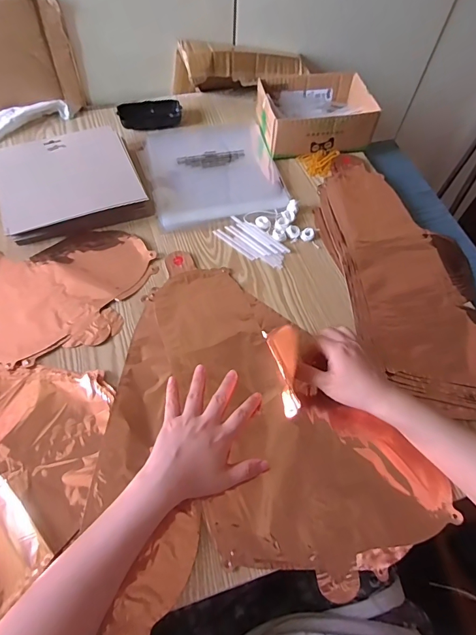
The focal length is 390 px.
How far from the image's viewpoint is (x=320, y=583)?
37.7 centimetres

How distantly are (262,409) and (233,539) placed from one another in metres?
0.142

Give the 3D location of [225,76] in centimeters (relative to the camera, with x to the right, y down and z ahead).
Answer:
(-2.3, -44.3, 73.5)

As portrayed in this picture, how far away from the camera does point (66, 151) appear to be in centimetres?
62.4

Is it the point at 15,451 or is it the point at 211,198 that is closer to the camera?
the point at 15,451

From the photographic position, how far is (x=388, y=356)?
503 millimetres

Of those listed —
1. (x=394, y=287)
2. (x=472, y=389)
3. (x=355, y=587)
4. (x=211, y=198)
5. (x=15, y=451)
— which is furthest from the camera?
(x=211, y=198)

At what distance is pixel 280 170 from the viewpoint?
68.9 cm

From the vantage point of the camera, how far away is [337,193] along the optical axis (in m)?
0.656

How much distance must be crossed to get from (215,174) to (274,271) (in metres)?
0.215

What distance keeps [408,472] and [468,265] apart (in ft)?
1.178

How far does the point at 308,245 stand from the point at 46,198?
39.5 cm

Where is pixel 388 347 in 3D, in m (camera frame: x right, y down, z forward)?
(0.196, 0.040, 0.509)

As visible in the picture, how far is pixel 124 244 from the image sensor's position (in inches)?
22.75

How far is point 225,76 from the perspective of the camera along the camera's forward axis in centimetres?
73.5

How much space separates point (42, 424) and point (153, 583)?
0.207 m

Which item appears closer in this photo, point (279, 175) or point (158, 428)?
point (158, 428)

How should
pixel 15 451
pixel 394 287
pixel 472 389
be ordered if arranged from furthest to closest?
1. pixel 394 287
2. pixel 472 389
3. pixel 15 451

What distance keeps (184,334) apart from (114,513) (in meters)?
0.226

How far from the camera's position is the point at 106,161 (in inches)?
24.36

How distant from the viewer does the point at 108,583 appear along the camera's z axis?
33.4cm

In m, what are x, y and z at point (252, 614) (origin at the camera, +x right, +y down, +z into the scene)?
(0.018, 0.377, 0.481)
